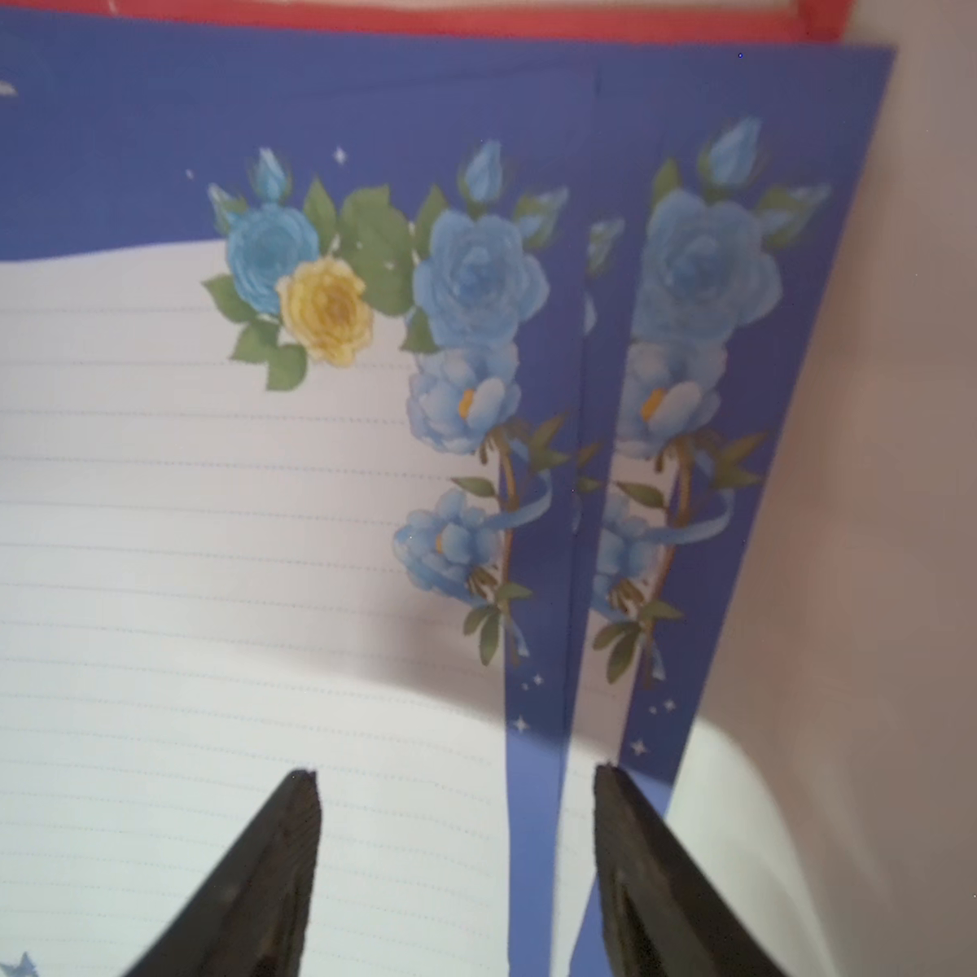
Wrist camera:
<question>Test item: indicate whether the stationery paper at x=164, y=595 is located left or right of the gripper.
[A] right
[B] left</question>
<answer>B</answer>
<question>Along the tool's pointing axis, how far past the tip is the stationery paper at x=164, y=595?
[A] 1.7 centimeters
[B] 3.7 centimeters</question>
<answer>B</answer>
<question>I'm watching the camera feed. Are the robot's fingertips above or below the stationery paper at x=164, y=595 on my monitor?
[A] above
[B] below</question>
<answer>B</answer>
